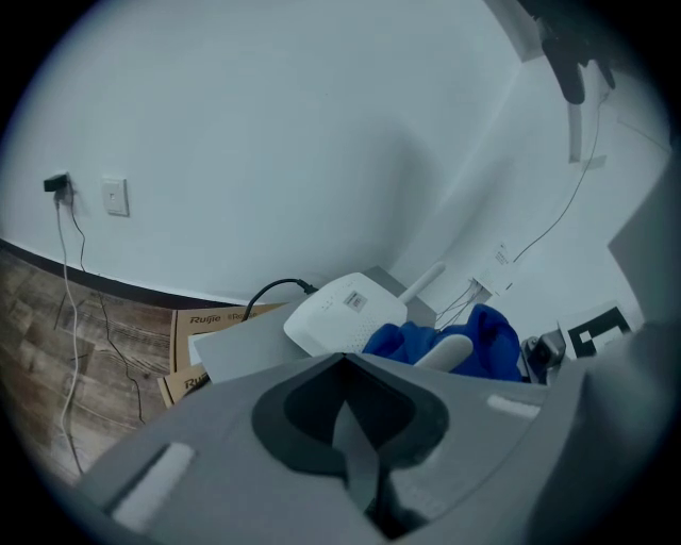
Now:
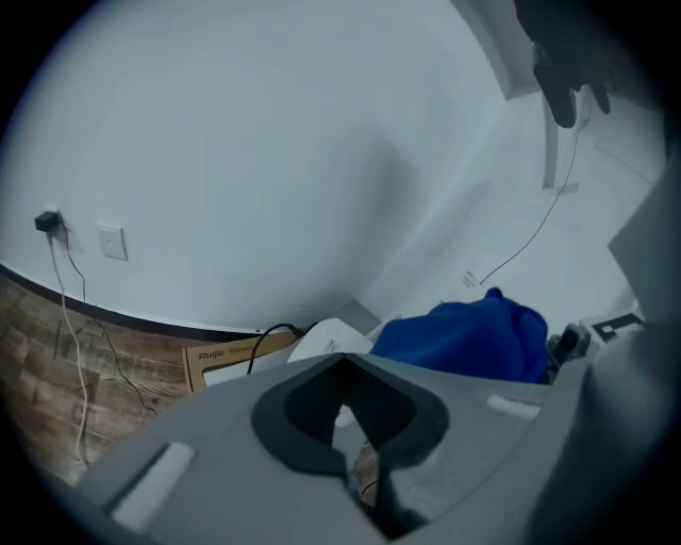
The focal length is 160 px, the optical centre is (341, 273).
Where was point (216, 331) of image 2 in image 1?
[222, 303]
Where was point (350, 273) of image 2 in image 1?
[373, 235]
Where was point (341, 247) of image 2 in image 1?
[362, 199]
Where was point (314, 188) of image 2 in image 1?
[331, 125]
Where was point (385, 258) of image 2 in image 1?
[413, 219]
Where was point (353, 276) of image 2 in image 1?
[377, 239]
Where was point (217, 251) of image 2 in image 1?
[222, 199]
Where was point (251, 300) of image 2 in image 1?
[259, 264]
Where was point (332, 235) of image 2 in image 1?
[353, 183]
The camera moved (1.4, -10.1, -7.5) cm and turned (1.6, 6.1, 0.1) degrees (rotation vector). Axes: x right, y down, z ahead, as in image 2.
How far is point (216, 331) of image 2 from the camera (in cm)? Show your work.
Match in image 1: (222, 303)
Lens distortion: too large to triangulate
Estimated depth: about 47.3 cm
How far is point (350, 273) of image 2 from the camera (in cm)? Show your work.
Match in image 1: (373, 235)
Lens distortion: small
Without the rotation = (373, 235) rotated by (-1.6, -6.1, -0.1) degrees = (355, 240)
Parallax in y = 240 - 273 = -33 px
Pixels from centre = 240 - 273 = -33 px
Depth = (focal length * move down - pixels from centre * move ahead) / parallax = (160 * (-10.1) - (-33) * (-7.5)) / (-33) = (-1616 - 247.5) / (-33) = -1863.5 / (-33) = 56.5 cm
